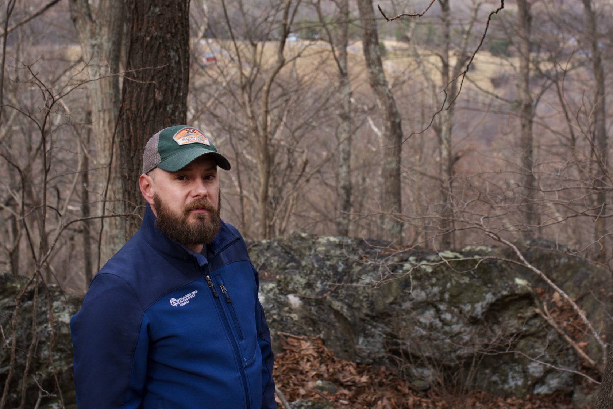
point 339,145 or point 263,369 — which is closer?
point 263,369

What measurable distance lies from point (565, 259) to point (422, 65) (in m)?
8.26

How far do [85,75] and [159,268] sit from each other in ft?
23.1

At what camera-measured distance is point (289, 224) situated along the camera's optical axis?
57.9 ft

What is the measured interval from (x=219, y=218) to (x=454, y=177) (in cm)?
260

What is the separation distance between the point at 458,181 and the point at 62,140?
10.0m

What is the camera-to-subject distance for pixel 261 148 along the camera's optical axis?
808 cm

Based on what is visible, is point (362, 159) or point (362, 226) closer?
point (362, 226)

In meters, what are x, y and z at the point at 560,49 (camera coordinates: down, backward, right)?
(-4.14, -14.40, 6.80)

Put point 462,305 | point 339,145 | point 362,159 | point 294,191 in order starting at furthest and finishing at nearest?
point 362,159
point 339,145
point 294,191
point 462,305

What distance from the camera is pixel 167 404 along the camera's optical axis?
2093mm

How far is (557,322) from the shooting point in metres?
6.25

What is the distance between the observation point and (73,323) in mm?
2059

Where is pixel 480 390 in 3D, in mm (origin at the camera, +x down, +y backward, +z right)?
(1907, -5503, 1776)

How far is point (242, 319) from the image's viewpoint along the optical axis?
7.57ft

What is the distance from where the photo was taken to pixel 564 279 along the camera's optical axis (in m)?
6.90

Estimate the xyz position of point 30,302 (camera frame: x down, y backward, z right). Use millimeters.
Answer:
(768, -4285, -2171)

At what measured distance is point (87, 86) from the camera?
6842mm

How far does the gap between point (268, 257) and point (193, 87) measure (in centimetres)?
562

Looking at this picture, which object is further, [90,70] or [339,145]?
[339,145]

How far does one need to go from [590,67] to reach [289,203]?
45.4 feet

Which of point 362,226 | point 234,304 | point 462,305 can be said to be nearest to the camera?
point 234,304

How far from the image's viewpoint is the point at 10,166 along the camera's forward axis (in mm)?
13242
